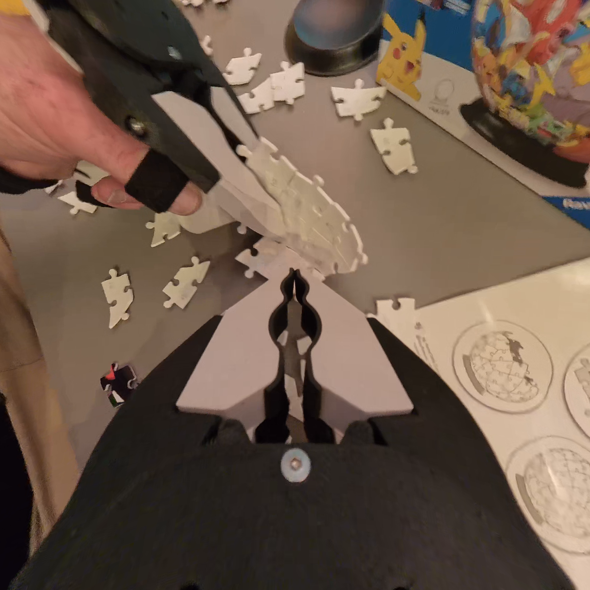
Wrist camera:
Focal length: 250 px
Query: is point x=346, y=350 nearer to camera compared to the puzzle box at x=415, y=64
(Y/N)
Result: Y
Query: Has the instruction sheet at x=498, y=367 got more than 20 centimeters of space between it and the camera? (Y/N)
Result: N
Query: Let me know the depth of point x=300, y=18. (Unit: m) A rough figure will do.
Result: 0.20
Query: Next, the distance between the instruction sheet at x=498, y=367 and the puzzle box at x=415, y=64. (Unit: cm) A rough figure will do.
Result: 19
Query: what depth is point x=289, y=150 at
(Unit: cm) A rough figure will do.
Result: 20
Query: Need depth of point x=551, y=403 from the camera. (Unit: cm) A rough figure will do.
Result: 14
